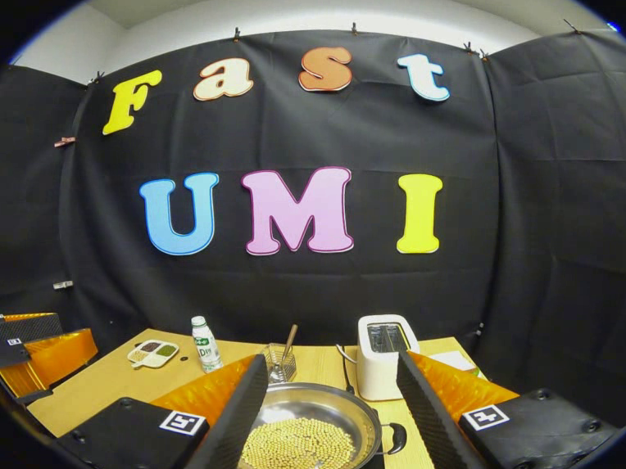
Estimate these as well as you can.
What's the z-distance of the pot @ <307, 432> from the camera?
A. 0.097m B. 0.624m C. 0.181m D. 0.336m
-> D
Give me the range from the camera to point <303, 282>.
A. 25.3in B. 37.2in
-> B
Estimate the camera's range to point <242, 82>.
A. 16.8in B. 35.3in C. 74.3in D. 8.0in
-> B
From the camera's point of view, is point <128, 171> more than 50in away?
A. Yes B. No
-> B
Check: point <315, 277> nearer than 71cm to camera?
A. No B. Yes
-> A
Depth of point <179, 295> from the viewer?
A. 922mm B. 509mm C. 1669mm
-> A
